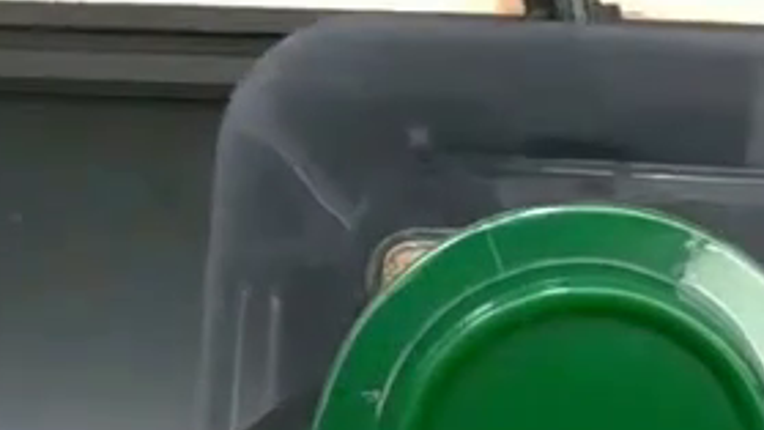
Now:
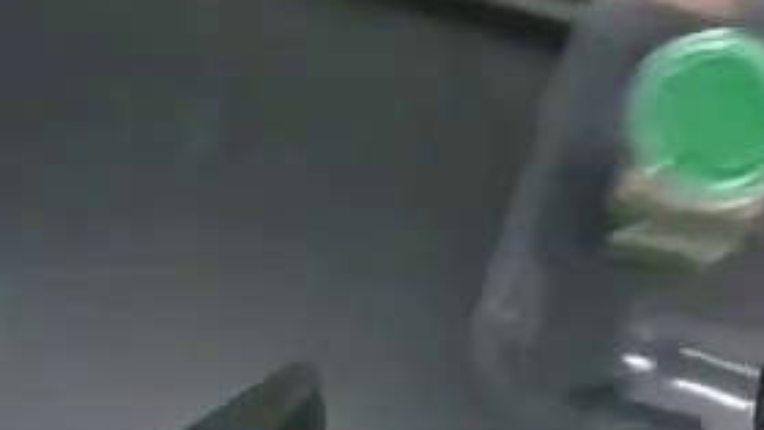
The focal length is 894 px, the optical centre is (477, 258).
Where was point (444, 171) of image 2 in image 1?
[170, 341]
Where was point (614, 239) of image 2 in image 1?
out of view
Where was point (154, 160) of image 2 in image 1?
out of view
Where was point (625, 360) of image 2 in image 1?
out of view
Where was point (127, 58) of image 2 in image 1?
out of view
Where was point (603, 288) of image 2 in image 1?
out of view
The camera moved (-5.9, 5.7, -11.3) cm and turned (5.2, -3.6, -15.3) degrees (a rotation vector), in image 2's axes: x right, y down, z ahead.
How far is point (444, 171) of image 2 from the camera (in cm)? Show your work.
Match in image 1: (170, 341)
Lens distortion: small
With the camera's turn undone = (170, 341) rotated by (-5.2, 3.6, 15.3) degrees = (207, 344)
Parallax in x = 207 - 444 = -237 px
Pixels from centre = 207 - 477 = -270 px
Depth = (focal length * move right - pixels from centre * move ahead) / parallax = (894 * (-5.9) - (-270) * (-11.3)) / (-237) = (-5274.6 - 3051) / (-237) = -8325.6 / (-237) = 35.1 cm
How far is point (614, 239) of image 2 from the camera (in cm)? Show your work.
Match in image 1: out of view, so can't triangulate
Estimated depth ~ 29.6 cm
